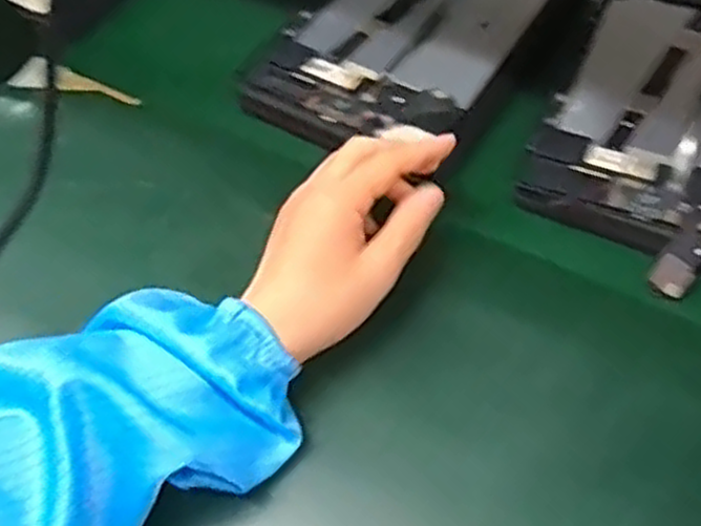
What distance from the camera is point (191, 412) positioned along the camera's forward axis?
1.274 ft

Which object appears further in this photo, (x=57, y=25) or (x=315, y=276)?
(x=57, y=25)

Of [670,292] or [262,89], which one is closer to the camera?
[670,292]

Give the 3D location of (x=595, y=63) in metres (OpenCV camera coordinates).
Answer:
(0.156, -0.127, 0.494)

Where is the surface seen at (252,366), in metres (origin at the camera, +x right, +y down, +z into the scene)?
(-0.044, 0.048, 0.389)

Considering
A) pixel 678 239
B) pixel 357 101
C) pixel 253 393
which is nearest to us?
pixel 253 393

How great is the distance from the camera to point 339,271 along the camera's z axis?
40.1 cm

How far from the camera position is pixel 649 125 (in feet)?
1.496

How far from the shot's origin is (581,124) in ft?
1.549

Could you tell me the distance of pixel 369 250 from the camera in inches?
16.15

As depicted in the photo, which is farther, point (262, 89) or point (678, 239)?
point (262, 89)

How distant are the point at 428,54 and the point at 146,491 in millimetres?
306

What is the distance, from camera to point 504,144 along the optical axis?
19.81 inches

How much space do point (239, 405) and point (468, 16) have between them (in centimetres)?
30.2

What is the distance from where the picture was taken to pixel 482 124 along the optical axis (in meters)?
0.502

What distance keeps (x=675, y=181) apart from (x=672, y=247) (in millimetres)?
40

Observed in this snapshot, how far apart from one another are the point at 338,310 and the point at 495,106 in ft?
0.614

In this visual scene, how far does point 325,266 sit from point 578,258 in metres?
0.170

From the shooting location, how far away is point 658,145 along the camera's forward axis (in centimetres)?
44.7

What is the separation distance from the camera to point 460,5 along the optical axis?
536 millimetres

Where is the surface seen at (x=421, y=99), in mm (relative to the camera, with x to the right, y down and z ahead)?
(44, -101, 489)

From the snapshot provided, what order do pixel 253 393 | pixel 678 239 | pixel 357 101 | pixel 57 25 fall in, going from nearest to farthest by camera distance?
pixel 253 393 < pixel 678 239 < pixel 357 101 < pixel 57 25

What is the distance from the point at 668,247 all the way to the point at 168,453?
0.272 meters
